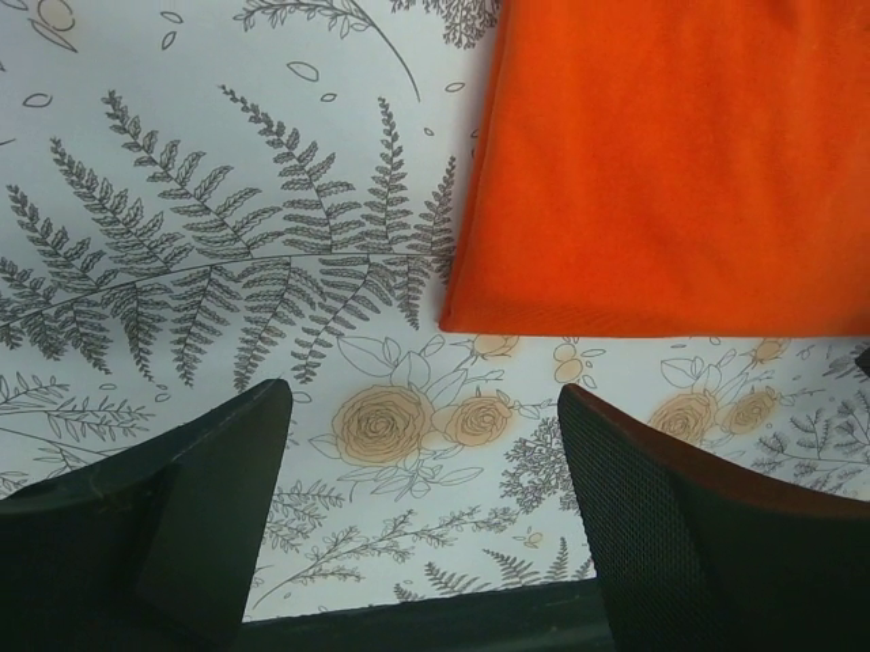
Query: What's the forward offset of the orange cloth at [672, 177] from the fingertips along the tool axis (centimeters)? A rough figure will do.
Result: Roughly 7 cm.
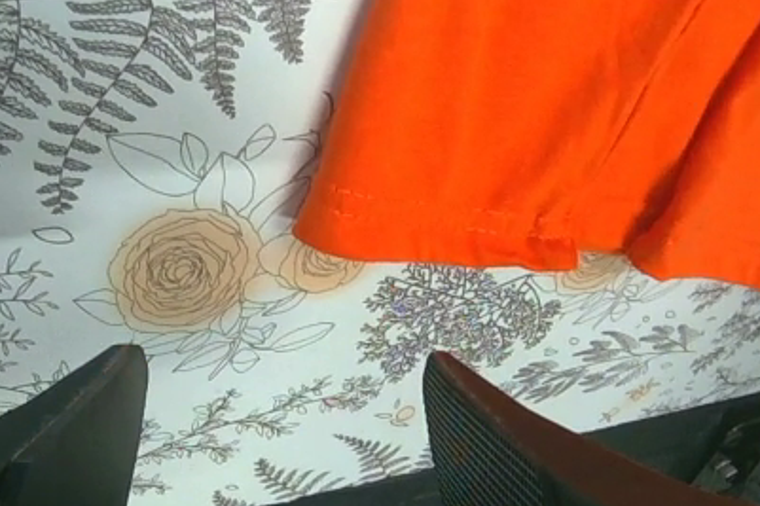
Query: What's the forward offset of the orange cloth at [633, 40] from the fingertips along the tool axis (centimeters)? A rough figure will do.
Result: Roughly 9 cm.
